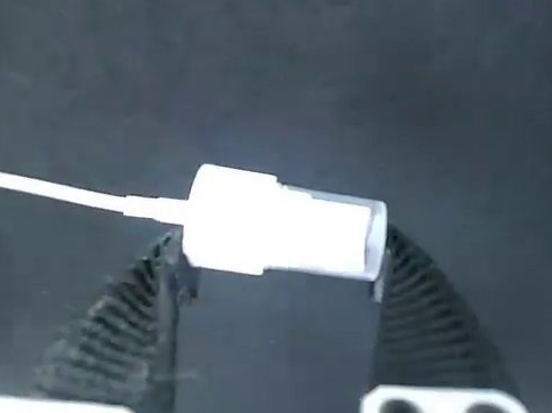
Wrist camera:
camera range gap the spot at pixel (x=551, y=210) over the spot at pixel (x=135, y=38): 1.3 in
